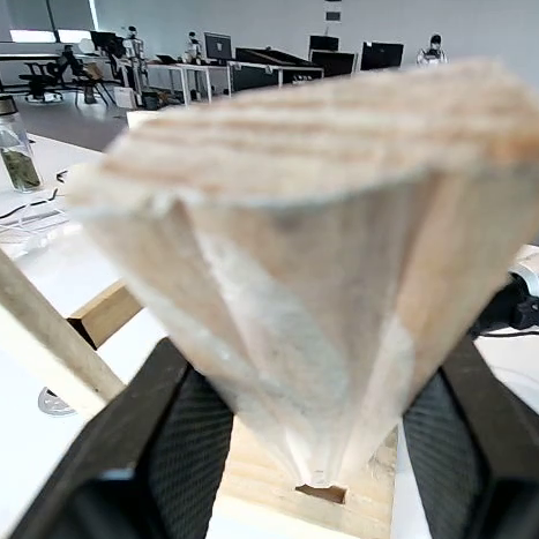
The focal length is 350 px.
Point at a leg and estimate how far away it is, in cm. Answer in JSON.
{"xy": [328, 231], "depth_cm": 4.5}
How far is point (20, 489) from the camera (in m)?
0.257
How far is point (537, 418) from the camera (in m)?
0.058
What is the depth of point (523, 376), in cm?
37.1
